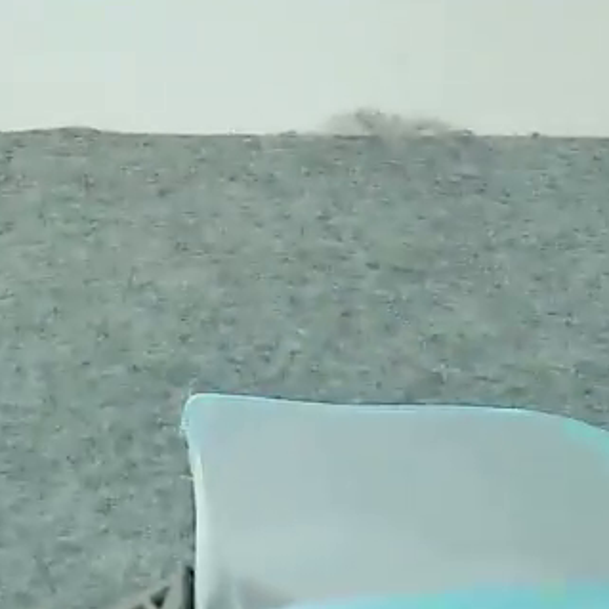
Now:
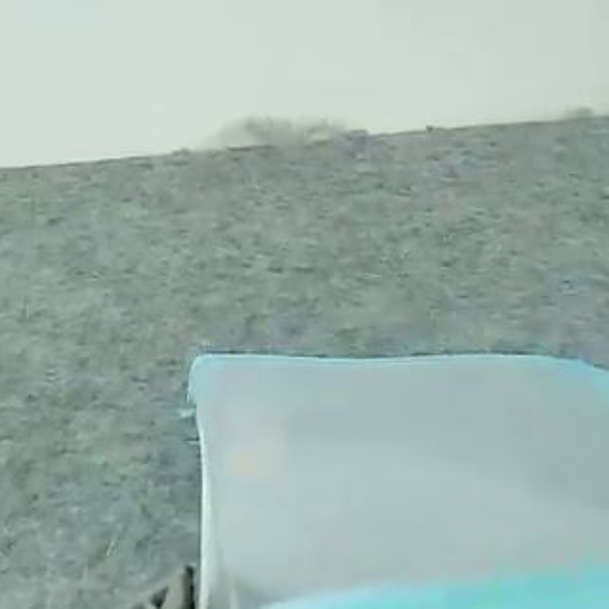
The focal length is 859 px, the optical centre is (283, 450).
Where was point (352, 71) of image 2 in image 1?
[466, 72]
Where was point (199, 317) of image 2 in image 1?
[296, 306]
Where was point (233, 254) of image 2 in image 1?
[333, 246]
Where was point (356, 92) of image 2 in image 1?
[467, 93]
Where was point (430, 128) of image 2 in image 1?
[536, 135]
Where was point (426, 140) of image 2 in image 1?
[531, 147]
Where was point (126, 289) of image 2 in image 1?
[228, 270]
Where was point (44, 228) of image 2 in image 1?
[154, 199]
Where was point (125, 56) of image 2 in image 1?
[247, 37]
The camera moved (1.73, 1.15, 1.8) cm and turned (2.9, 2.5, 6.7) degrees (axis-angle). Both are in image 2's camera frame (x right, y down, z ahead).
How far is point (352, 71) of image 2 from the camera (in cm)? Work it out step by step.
Same point in image 1: (466, 72)
Lens distortion: small
With the camera's turn undone = (466, 72) rotated by (-2.9, -2.5, -6.7) degrees = (382, 109)
Disparity in y = 109 - 71 = 38 px
Pixels from centre = 109 - 450 = -341 px
Depth = (focal length · move down - pixels from centre · move ahead) / disparity = (859 · 1.15 - (-341) · 1.8) / 38 = (987.85 - (-613.8)) / 38 = 1601.65 / 38 = 42.1 cm
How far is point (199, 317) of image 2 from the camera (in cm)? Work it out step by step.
Same point in image 1: (296, 306)
Lens distortion: small
With the camera's turn undone = (296, 306) rotated by (-2.9, -2.5, -6.7) degrees = (244, 352)
Disparity in x = 244 - 199 = 45 px
Pixels from centre = 244 - 283 = -39 px
Depth = (focal length · move right - pixels from centre · move ahead) / disparity = (859 · 1.73 - (-39) · 1.8) / 45 = (1486.07 - (-70.2)) / 45 = 1556.27 / 45 = 34.6 cm
